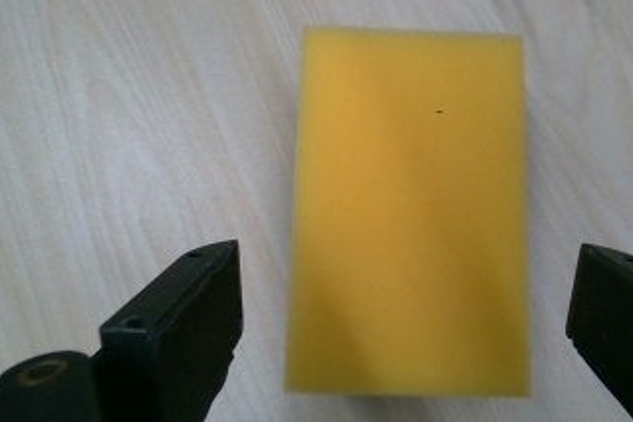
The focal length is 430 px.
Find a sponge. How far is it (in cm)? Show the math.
Position in the image: (409, 203)
Endpoints: (406, 395), (420, 33)
Apparent size = sqrt((420 - 406)^2 + (395 - 33)^2) = 362 px
Actual size ≈ 10.9 cm
Depth = focal length * actual size / apparent size = 430 * 10.9 / 362 = 12.9 cm
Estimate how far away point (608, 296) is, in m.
0.08
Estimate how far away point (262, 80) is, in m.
0.17
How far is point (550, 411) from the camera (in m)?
0.15
